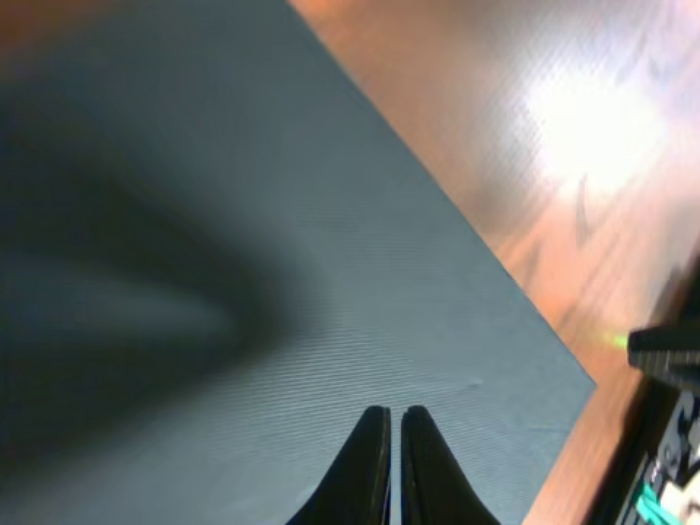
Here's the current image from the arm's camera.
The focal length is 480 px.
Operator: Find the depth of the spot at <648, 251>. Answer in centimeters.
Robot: Roughly 38.9 centimeters.
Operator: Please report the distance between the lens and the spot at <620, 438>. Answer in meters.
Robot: Roughly 0.379 meters.
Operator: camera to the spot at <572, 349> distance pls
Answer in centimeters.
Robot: Roughly 33.6 centimeters.
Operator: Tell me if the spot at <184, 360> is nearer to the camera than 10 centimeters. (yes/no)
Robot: No.
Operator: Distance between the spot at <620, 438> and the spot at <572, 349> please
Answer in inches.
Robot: Roughly 4.5 inches.
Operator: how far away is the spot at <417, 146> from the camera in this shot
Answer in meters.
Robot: Roughly 0.252 meters.
